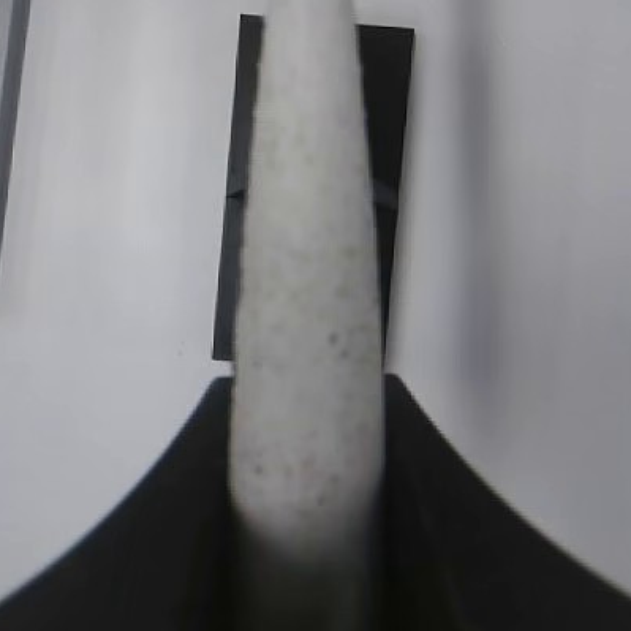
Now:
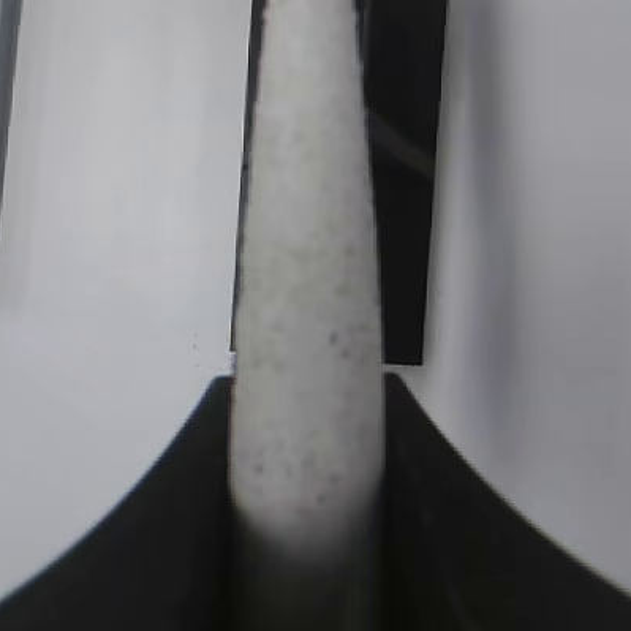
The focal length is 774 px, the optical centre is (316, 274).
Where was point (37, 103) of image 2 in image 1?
[39, 132]
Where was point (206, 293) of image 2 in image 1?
[191, 307]
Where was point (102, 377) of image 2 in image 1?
[94, 381]
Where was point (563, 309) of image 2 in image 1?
[508, 326]
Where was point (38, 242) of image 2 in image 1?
[38, 258]
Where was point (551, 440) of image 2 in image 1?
[495, 441]
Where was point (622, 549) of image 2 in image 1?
[555, 537]
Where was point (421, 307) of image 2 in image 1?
[383, 323]
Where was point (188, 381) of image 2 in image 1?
[174, 386]
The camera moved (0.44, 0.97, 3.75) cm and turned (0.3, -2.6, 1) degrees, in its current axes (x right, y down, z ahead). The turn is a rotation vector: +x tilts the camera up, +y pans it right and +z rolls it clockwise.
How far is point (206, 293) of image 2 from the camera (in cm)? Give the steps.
Match in image 1: (191, 307)
Lens distortion: small
Without the rotation = (191, 307) rotated by (-0.3, 2.6, -1) degrees = (227, 313)
Disparity in x = 227 − 206 = 21 px
Pixels from centre = 227 − 316 = -89 px
Depth = (focal length × move right − pixels from centre × move ahead) / disparity = (774 × 0.44 − (-89) × 3.75) / 21 = (340.56 − (-333.75)) / 21 = 674.31 / 21 = 32.1 cm
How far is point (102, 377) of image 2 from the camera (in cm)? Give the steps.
Match in image 1: (94, 381)
Lens distortion: small
Without the rotation = (94, 381) rotated by (-0.3, 2.6, -1) degrees = (133, 387)
Disparity in x = 133 − 102 = 31 px
Pixels from centre = 133 − 316 = -183 px
Depth = (focal length × move right − pixels from centre × move ahead) / disparity = (774 × 0.44 − (-183) × 3.75) / 31 = (340.56 − (-686.25)) / 31 = 1026.81 / 31 = 33.1 cm
